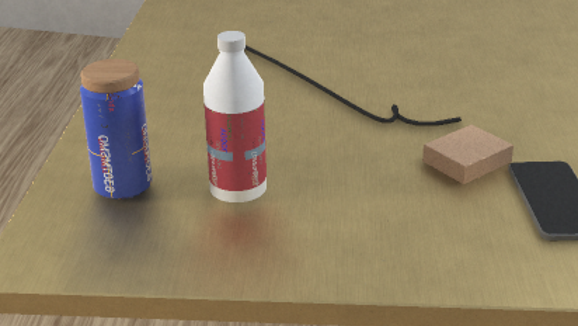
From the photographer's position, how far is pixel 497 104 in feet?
3.886

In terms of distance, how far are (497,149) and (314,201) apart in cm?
23.0

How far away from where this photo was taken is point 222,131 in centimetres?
93.9

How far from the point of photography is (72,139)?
111.5cm

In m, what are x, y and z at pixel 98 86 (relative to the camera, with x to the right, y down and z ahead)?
(-0.204, -0.082, 0.915)

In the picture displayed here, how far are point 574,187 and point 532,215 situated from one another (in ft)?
0.259

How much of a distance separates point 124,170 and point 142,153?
2.8cm

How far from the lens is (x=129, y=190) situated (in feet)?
3.220

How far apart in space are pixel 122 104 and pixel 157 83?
1.102 feet

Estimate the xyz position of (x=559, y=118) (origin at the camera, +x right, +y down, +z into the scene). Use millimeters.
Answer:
(357, -59, 1147)

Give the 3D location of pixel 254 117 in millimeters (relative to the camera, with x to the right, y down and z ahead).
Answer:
(-38, -50, 938)

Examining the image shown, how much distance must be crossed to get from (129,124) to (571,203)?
0.493 m

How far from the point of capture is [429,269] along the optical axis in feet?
2.871

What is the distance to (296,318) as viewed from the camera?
84.6 cm

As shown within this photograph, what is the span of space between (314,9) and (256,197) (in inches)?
24.39

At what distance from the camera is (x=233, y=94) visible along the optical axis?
91.6cm

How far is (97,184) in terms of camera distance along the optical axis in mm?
985

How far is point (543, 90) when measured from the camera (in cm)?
122.0
